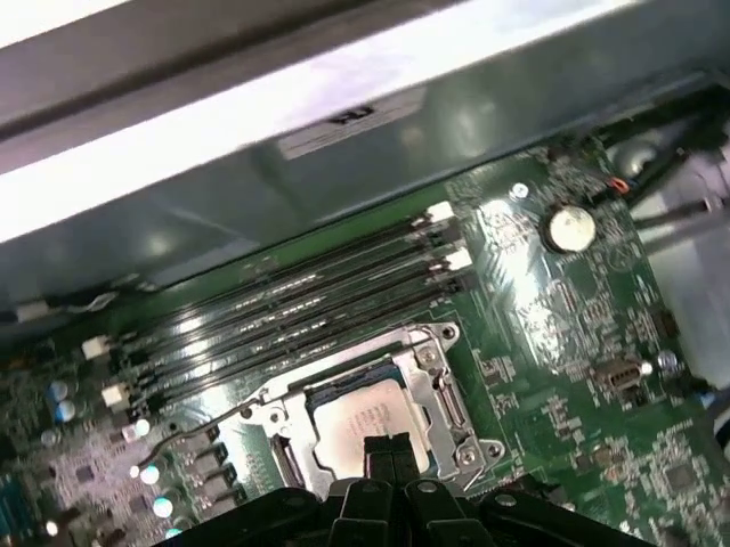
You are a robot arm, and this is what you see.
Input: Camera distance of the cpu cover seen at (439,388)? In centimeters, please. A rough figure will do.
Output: approx. 19 centimeters
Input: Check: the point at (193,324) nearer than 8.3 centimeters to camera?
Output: nope
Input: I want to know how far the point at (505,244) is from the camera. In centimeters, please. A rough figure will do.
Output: approx. 20 centimeters
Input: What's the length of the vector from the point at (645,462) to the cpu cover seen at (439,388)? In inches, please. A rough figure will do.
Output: approx. 4 inches
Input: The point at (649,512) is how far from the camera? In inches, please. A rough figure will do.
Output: approx. 8 inches
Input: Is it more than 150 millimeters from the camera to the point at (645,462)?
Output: yep
